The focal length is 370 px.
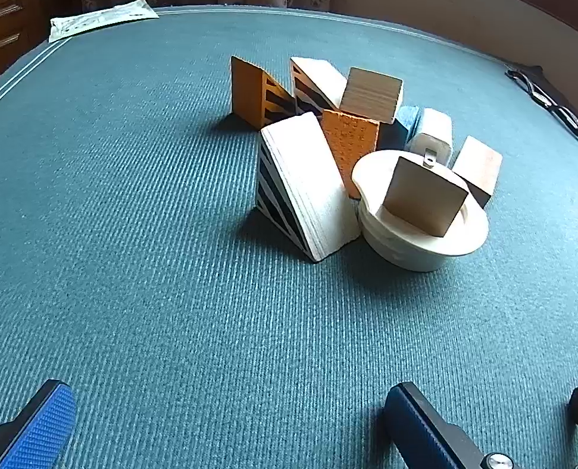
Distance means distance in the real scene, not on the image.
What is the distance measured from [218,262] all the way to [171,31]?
337 mm

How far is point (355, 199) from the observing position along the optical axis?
0.180 metres

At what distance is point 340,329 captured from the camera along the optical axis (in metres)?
0.130

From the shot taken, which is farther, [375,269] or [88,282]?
[375,269]

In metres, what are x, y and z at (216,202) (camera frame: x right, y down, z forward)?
(-0.033, -0.015, 0.166)

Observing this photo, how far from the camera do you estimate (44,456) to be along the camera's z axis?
0.228 ft

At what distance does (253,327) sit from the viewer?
125 millimetres

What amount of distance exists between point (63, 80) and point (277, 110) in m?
0.205

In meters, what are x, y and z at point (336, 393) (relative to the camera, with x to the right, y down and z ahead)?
(0.017, 0.052, 0.113)

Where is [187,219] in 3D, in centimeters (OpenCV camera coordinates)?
(-4.5, -0.7, 15.8)

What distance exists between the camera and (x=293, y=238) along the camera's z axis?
152mm

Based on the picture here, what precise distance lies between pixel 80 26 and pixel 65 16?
0.590 meters

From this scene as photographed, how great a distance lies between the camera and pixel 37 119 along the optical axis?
21.2 centimetres

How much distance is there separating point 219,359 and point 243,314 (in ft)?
0.064

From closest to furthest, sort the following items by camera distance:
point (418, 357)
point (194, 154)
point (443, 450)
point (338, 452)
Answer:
point (443, 450)
point (338, 452)
point (418, 357)
point (194, 154)

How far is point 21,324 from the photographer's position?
0.360 ft

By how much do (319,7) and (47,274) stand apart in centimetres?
75.6

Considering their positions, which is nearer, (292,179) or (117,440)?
(117,440)

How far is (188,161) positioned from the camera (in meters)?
0.186

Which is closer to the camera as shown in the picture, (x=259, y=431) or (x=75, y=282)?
(x=259, y=431)

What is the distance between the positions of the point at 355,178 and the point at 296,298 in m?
0.058

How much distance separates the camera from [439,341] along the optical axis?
0.431 feet

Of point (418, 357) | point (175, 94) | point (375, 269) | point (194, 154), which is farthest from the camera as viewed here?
point (175, 94)
